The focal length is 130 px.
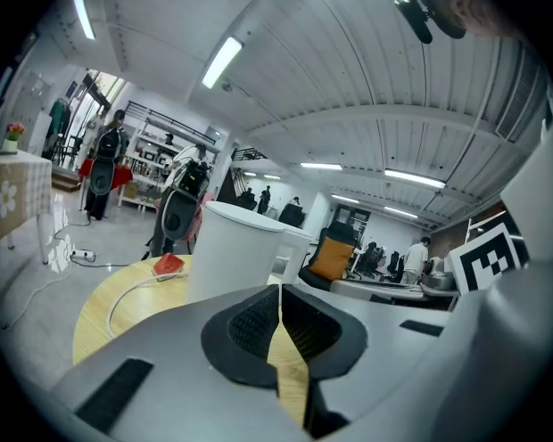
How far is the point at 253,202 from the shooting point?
9.641ft

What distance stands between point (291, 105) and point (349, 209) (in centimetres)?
409.1

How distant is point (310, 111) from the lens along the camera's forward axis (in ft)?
6.601

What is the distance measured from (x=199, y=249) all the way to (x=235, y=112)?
3.803m

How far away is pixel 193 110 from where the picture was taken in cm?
242.0

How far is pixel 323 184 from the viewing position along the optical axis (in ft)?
15.804

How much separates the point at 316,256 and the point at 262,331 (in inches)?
67.44

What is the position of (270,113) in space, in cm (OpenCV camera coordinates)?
(-12.7, -222.5, 235.1)

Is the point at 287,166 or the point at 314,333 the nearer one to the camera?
the point at 314,333

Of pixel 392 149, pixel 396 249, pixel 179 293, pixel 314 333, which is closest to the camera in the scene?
pixel 314 333

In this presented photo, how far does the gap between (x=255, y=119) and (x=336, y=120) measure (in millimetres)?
2003

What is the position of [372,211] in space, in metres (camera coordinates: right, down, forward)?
(3.548, -0.340, 4.371)

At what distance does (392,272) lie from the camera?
3.587 m

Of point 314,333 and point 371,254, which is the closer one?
point 314,333

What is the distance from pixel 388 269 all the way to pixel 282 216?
14.011 ft

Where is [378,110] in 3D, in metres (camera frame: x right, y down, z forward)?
(1.386, -1.515, 1.245)

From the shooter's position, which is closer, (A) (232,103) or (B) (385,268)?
(A) (232,103)

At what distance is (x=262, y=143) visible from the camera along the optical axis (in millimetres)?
3926

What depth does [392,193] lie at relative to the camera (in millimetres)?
3549

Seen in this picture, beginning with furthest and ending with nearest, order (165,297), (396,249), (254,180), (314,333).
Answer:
(254,180), (396,249), (165,297), (314,333)

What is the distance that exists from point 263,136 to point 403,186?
418.9cm

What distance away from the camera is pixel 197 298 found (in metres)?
0.194

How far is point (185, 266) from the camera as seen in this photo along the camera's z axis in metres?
0.359
